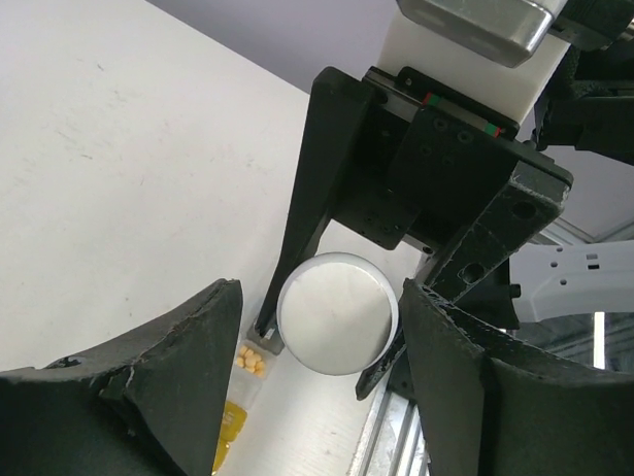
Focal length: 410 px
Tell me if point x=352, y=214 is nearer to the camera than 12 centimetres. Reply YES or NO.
NO
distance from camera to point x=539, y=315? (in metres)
0.356
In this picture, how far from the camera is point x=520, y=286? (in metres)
0.354
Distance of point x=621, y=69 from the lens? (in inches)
7.0
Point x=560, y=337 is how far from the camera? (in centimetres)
56.5
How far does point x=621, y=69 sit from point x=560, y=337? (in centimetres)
48.9
